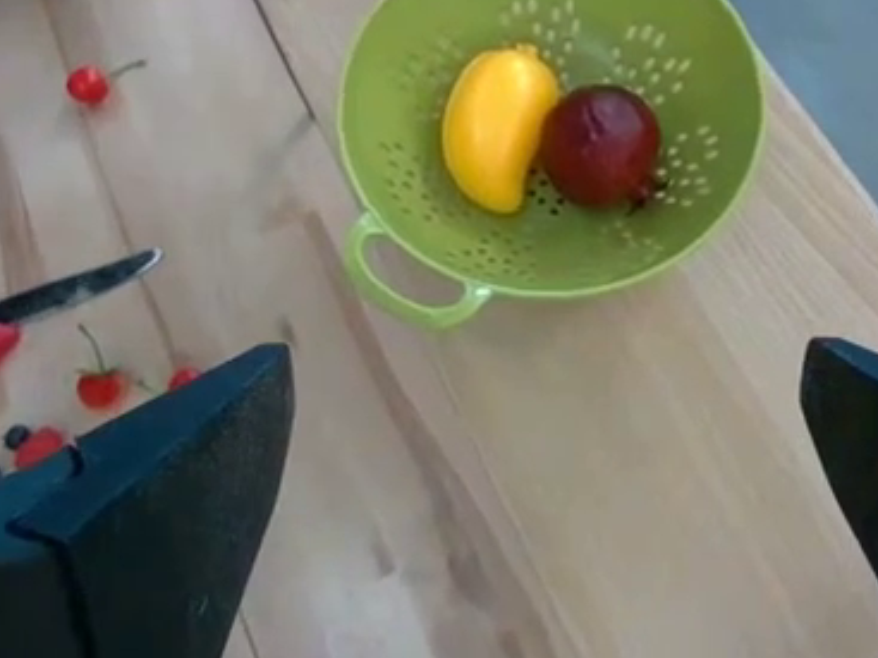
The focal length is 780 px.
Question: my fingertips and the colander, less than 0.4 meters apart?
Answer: yes

